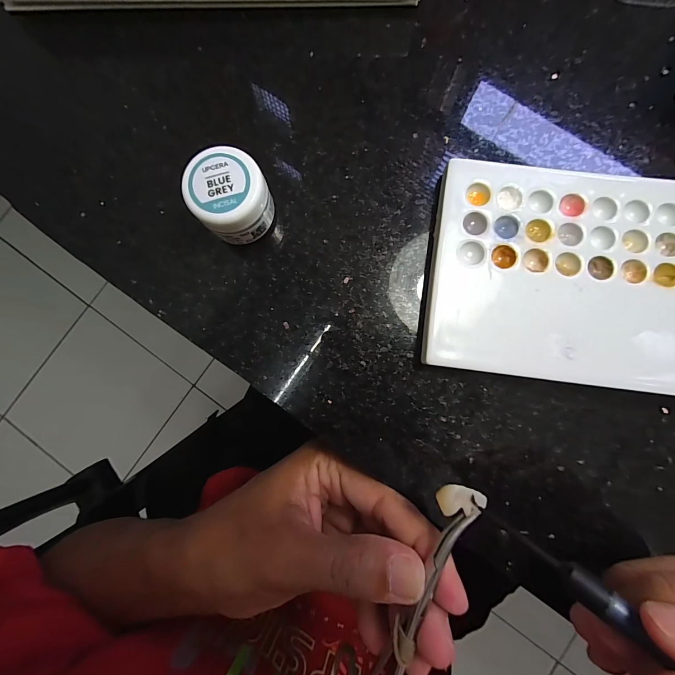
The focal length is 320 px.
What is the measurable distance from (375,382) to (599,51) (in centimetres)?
19.7

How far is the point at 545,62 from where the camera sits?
0.15 metres

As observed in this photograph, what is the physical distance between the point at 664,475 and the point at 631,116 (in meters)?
0.17

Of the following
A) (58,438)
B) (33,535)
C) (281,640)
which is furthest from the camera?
(58,438)

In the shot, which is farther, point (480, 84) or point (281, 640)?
point (281, 640)

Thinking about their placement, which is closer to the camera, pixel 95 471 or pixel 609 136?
pixel 609 136

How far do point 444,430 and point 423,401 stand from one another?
16 millimetres

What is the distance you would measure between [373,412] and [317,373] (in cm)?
3.2

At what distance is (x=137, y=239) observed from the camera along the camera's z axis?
152mm

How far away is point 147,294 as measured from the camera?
5.93 inches

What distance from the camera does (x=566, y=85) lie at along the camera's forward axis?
0.15 meters

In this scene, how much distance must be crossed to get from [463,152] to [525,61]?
5.6 cm

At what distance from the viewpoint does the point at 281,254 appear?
15.1cm

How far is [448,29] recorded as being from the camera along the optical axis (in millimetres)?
156

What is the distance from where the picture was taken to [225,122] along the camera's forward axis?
0.516 feet

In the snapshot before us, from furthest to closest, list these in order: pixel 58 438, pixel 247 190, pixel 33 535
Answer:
1. pixel 58 438
2. pixel 33 535
3. pixel 247 190

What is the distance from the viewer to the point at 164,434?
92.8 centimetres

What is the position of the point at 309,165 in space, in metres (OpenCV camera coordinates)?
(-0.014, -0.085, 0.153)

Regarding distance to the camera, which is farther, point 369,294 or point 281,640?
point 281,640

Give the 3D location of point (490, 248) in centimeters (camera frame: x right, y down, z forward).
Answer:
(6.7, -3.9, 13.9)

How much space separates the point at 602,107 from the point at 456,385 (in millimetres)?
153

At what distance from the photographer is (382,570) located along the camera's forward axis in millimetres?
121

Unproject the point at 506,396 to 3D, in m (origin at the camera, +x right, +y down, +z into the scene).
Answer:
(0.077, 0.027, 0.146)
